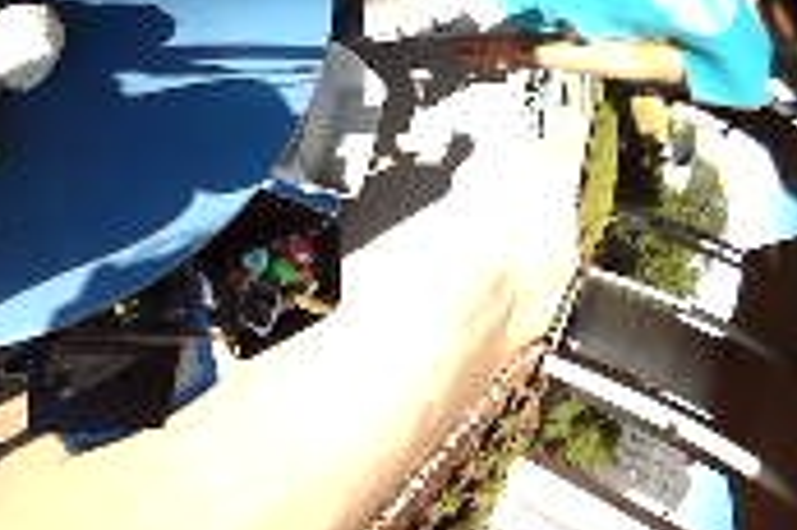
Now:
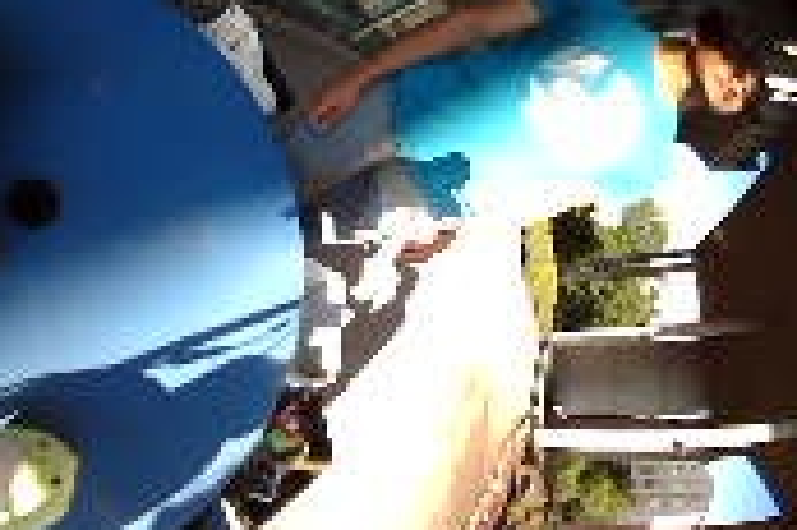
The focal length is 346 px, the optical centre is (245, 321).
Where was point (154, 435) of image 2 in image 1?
[107, 153]
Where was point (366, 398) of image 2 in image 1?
[388, 254]
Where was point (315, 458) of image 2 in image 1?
[321, 300]
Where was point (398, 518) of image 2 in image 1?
[395, 392]
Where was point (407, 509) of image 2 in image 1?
[406, 386]
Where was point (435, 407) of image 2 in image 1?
[457, 292]
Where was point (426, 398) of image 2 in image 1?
[450, 279]
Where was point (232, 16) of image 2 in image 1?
out of view
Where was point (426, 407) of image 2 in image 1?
[448, 289]
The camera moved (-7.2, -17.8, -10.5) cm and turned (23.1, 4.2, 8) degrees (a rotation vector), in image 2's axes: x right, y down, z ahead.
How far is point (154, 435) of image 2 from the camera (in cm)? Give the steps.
Same point in image 1: (107, 153)
Lens distortion: too large to triangulate
Depth by eye ≈ 49.6 cm
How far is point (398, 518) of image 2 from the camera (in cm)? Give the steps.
Same point in image 1: (395, 392)
Lens distortion: too large to triangulate
Depth by eye ≈ 266.7 cm
